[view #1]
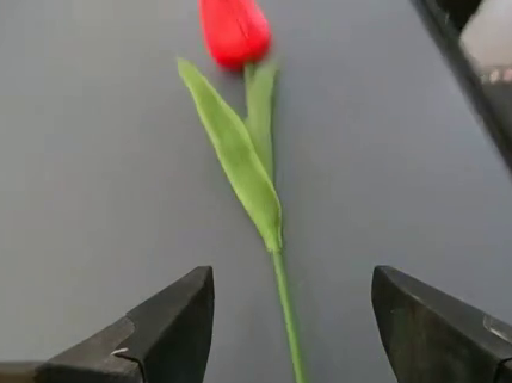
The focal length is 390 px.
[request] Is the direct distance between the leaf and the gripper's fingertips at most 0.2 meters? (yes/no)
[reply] yes
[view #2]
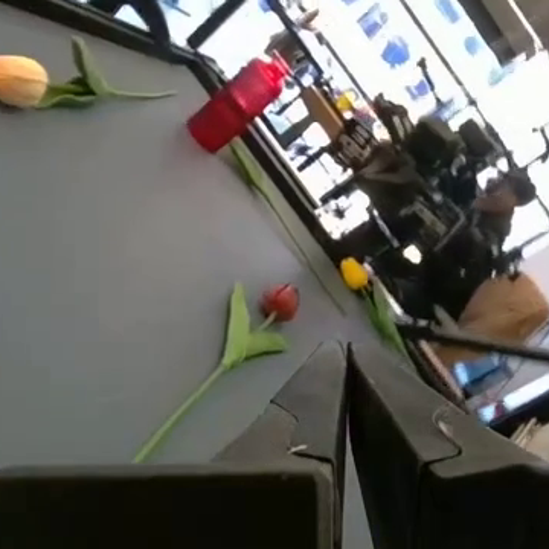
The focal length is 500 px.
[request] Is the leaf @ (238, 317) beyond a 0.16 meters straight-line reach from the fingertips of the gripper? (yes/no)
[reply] yes
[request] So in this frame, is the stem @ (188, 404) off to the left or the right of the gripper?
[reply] left
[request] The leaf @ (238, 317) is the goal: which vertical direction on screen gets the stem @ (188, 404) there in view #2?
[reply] up
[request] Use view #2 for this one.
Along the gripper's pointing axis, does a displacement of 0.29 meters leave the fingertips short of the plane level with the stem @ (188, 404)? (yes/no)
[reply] no
